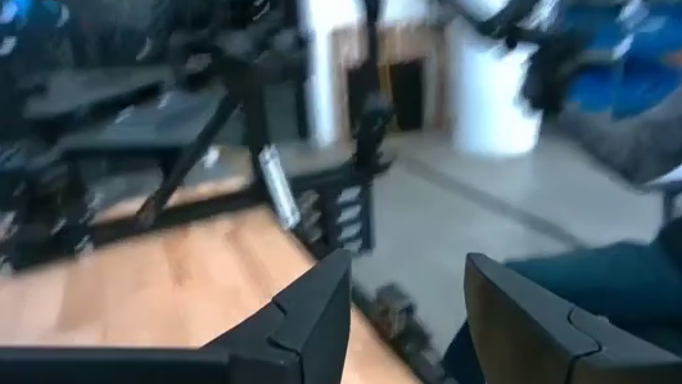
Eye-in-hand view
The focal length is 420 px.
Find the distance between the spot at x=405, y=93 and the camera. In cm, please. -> Approximately 333.8 cm.
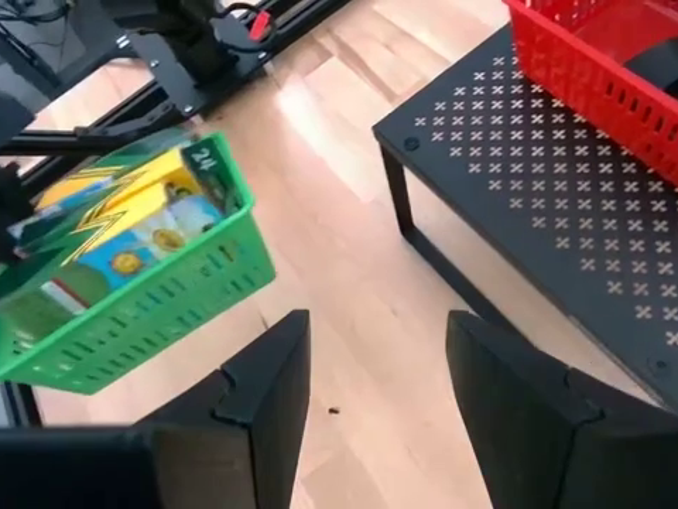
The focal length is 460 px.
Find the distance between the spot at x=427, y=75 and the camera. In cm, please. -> Approximately 49.4 cm.
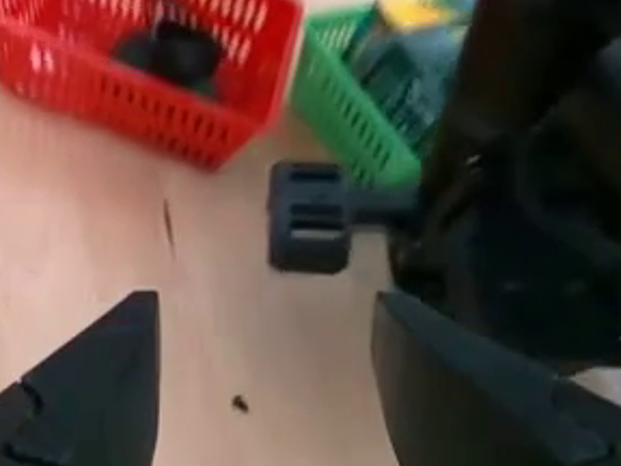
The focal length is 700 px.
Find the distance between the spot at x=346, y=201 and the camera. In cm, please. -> Approximately 31.8 cm.
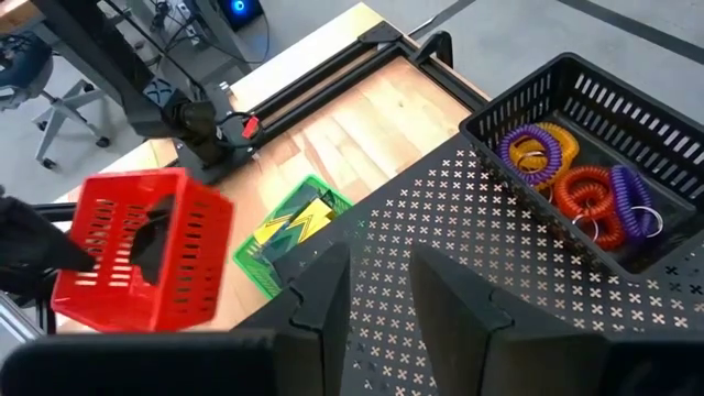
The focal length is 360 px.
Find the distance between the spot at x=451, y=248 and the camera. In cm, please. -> Approximately 29.0 cm.
